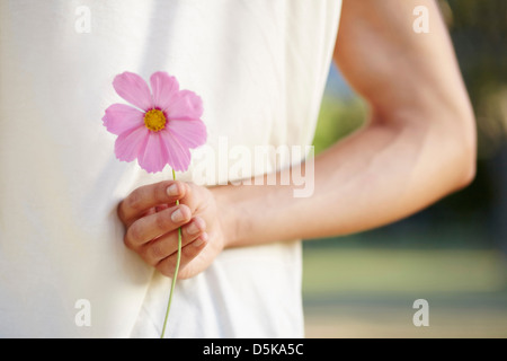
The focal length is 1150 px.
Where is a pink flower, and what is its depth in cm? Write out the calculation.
Location: (156, 122)
Opposite edges: (114, 79), (189, 163)
Size in pixels = sqrt((189 - 114)^2 + (163 - 79)^2) = 113 px
Physical size ≈ 9.1 cm
Distance = focal length * physical size / size in pixels = 1150 * 9.1 / 113 = 92.6 cm
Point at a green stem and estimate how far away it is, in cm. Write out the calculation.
Location: (176, 269)
Opposite edges: (162, 336), (174, 169)
Size in pixels = sqrt((174 - 162)^2 + (336 - 169)^2) = 167 px
Physical size ≈ 13.7 cm
Distance = focal length * physical size / size in pixels = 1150 * 13.7 / 167 = 94.3 cm
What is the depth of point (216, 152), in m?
1.14
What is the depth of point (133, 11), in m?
1.12
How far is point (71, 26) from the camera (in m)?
1.10
